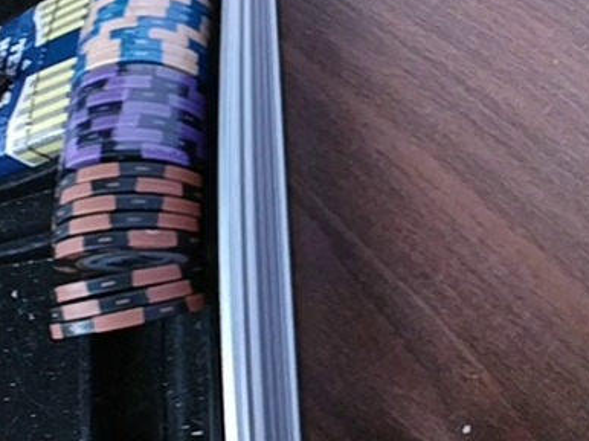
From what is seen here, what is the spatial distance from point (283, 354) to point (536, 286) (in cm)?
5.8

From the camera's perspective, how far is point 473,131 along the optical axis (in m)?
0.120

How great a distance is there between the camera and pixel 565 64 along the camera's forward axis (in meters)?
0.115

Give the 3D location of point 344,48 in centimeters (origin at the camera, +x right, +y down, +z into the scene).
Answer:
(1.4, -4.8, 13.9)

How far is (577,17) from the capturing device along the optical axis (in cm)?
11.6

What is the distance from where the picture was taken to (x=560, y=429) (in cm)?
9.6

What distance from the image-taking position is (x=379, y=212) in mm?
124

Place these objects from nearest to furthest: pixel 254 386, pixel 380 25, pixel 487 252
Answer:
pixel 254 386 < pixel 487 252 < pixel 380 25

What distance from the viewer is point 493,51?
4.83 inches

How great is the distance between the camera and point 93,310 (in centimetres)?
10.0

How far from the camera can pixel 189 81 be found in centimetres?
11.4

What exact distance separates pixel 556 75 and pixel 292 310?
0.289 feet

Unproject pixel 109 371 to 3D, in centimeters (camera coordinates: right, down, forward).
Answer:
(-4.8, 3.9, 12.4)

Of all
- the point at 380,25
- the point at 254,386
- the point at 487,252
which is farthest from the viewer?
the point at 380,25

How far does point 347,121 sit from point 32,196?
0.336ft

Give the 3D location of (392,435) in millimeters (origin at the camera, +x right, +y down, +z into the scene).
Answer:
(22, 49, 109)

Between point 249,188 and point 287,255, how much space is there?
0.029 metres

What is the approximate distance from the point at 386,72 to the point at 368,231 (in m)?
0.043

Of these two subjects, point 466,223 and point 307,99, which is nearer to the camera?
point 466,223

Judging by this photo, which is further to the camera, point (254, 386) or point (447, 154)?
point (447, 154)

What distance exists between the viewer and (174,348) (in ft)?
0.418

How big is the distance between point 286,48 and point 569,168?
85mm

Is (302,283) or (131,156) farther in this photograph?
(302,283)
